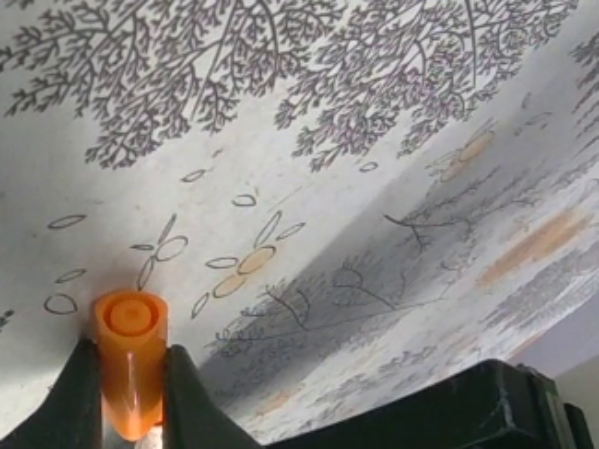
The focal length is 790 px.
Compute the depth of the surface at (566, 98) in camera coordinates. (Unit: m)
Approx. 0.202 meters.
i need the depth for the orange pen cap seen at (129, 333)
(Unit: m)
Approx. 0.129 meters.
Which of the surface at (96, 429) and the surface at (229, 310) is at the front, depth-wise?
The surface at (96, 429).
Distance of the surface at (23, 324) from the lens, in m?
Approx. 0.121 meters.
I'm trying to tell which is farther from the camera, the surface at (78, 241) or the surface at (244, 260).
The surface at (244, 260).
